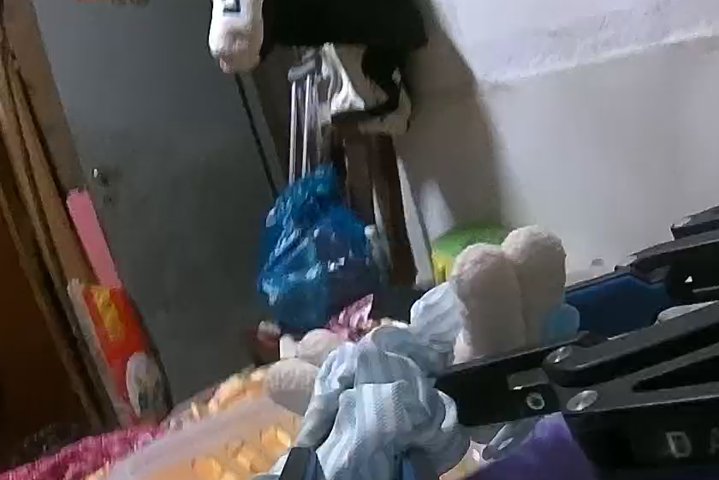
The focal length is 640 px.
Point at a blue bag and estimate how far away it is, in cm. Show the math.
Position in the image: (315, 249)
Edges: (257, 279), (362, 224)
Size in the image = √((362 − 257)² + (279 − 224)²) = 119 px
True size ≈ 30.2 cm
Distance from the camera = focal length × true size ÷ size in the image = 640 × 30.2 ÷ 119 = 162.4 cm
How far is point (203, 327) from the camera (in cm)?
264.7
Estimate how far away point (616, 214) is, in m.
1.034
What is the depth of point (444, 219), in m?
1.563
